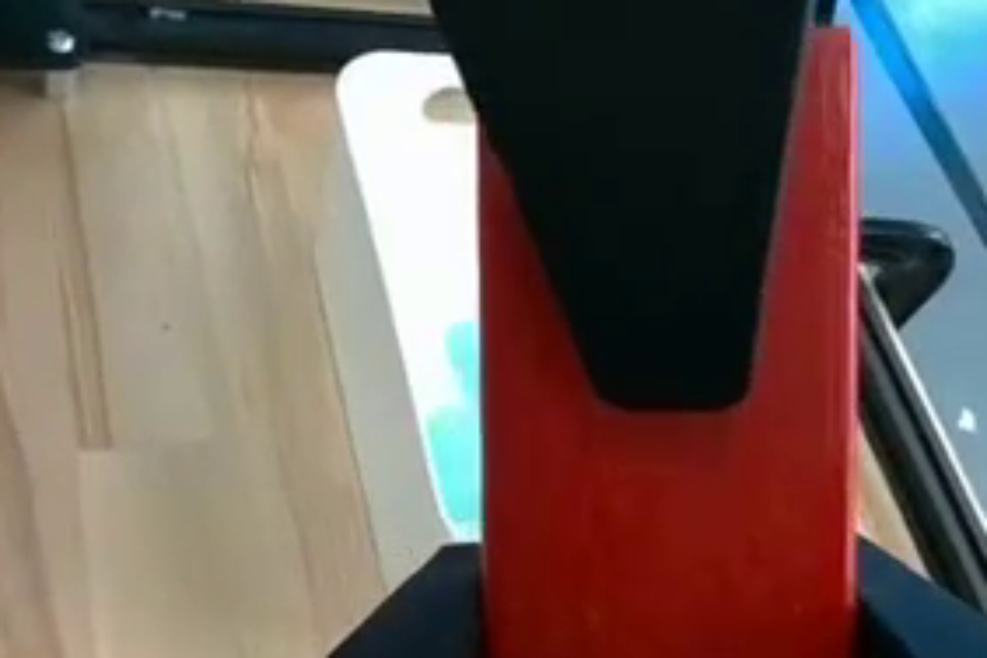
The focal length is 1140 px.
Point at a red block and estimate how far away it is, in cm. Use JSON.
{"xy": [666, 516], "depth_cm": 8.8}
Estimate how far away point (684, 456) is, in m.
0.088
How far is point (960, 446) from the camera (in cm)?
185.7
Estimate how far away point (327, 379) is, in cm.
42.0
